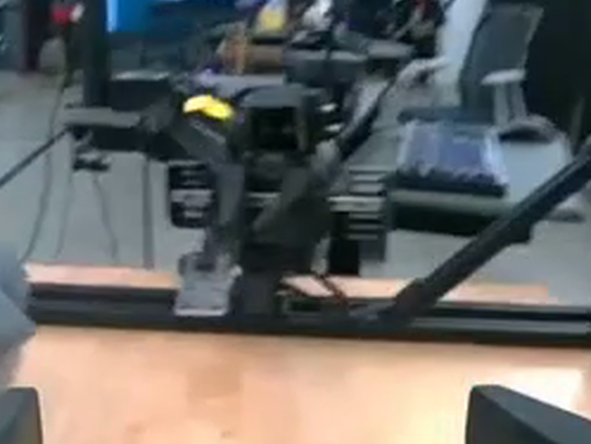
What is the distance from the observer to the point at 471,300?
91.8 centimetres

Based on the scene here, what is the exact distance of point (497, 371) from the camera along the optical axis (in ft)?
2.49

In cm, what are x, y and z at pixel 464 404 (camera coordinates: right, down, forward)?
(14.4, 16.1, 69.1)

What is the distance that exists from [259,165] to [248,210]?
38mm

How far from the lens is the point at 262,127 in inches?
25.04

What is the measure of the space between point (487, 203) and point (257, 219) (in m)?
0.56

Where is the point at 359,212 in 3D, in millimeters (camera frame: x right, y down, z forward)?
(48, -7, 631)

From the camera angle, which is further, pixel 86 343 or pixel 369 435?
pixel 86 343

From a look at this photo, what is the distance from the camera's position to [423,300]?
2.669 ft

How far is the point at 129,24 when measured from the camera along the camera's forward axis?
1.19 m

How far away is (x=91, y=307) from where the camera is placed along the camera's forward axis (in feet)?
2.62

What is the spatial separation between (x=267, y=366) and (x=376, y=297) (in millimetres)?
189

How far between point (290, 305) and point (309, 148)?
0.25 meters

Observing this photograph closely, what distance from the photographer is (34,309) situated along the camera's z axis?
783 millimetres

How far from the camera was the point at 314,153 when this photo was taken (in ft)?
2.09

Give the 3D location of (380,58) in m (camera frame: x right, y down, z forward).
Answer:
(0.071, -0.143, 0.706)

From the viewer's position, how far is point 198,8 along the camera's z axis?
1437mm

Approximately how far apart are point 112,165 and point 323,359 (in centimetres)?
71.0

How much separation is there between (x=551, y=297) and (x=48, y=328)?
56.9 centimetres
